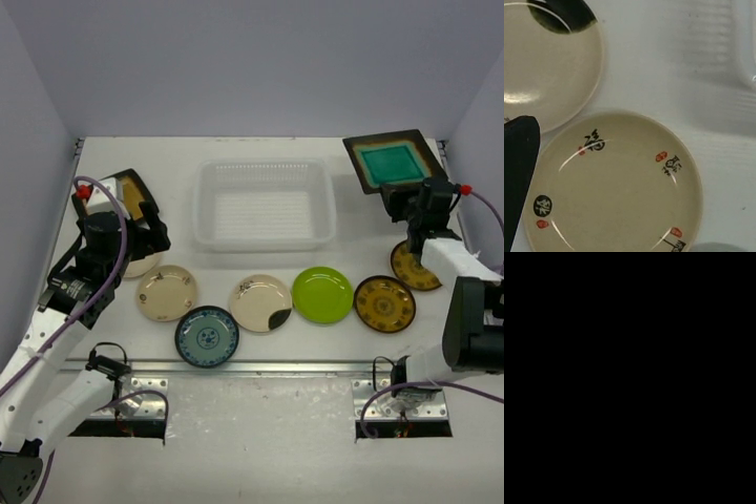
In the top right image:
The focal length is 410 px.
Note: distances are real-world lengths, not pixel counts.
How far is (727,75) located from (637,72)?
89 millimetres

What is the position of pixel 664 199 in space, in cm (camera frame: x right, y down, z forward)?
(3.1, 6.4, 37.1)

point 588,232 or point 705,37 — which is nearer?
point 588,232

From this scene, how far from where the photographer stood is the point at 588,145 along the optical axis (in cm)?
36.8

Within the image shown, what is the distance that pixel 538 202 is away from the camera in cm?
35.4

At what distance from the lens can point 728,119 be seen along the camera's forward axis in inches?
15.43

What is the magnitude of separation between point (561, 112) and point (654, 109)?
0.08 metres

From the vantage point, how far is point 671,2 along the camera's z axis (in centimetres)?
40.0

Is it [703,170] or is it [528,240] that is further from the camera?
[703,170]

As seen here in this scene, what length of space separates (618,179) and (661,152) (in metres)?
0.04

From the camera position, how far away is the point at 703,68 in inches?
15.56

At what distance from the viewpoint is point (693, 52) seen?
0.40 meters

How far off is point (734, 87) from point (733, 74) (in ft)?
0.04

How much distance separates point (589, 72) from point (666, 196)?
0.13m

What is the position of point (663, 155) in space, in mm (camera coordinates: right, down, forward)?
(31, 26, 374)

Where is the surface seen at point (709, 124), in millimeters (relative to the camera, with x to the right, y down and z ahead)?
(75, -1, 389)

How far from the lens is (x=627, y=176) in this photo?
370mm

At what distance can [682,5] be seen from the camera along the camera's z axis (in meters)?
0.40

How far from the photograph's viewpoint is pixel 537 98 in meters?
0.37

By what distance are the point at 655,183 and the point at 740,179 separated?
3.25 inches
